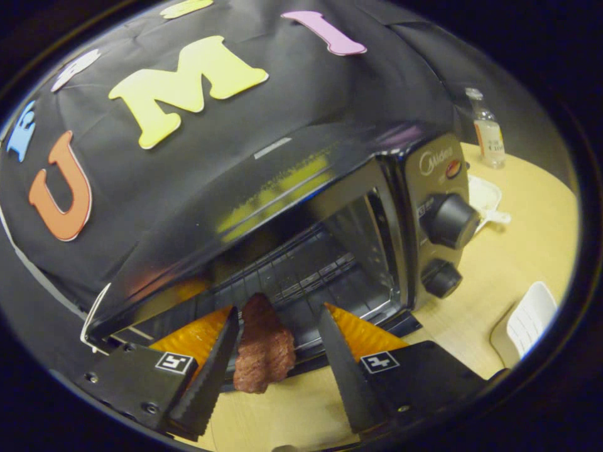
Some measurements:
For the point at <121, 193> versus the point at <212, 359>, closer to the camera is the point at <212, 359>.
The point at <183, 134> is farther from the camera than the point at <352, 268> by thirteen centimetres.
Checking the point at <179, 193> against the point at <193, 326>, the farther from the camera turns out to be the point at <179, 193>.
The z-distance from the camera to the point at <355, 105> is forty-four centimetres.
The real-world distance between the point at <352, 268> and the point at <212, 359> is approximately eighteen centimetres.
